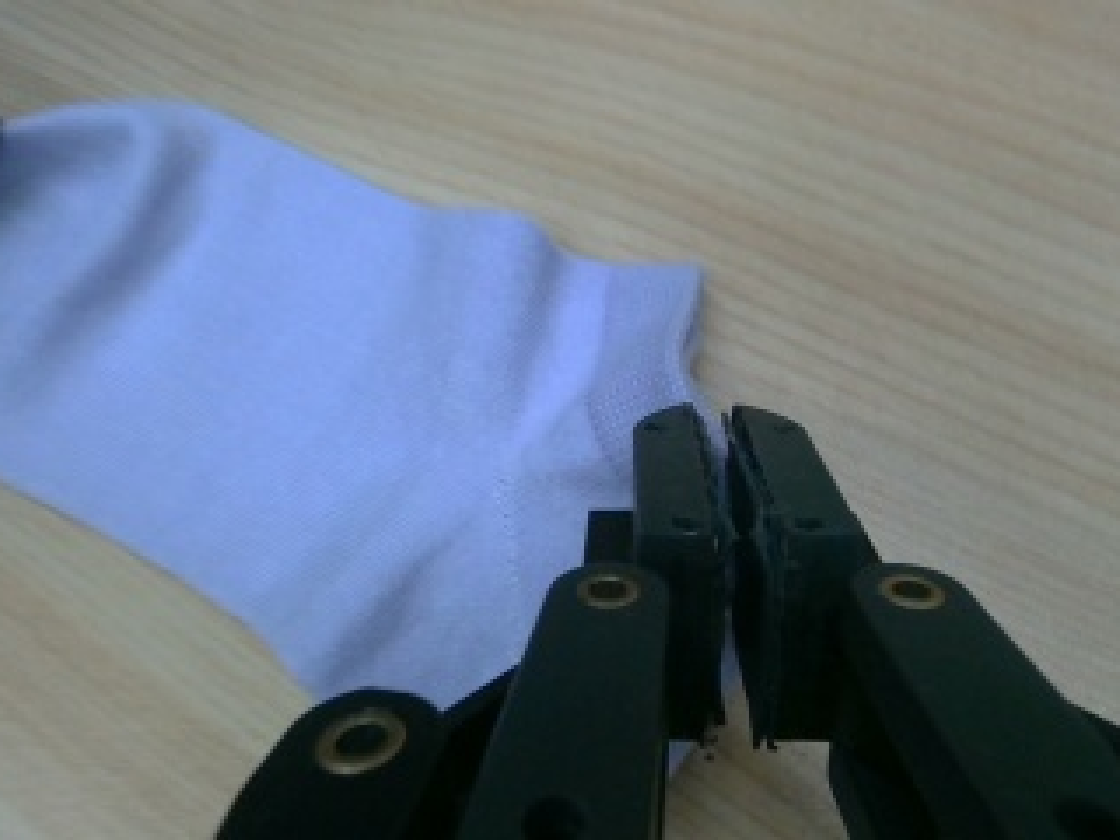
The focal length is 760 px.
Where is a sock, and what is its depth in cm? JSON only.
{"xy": [306, 376], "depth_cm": 12.5}
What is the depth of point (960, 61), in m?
0.160
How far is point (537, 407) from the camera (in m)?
0.110
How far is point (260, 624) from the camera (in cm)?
11.8
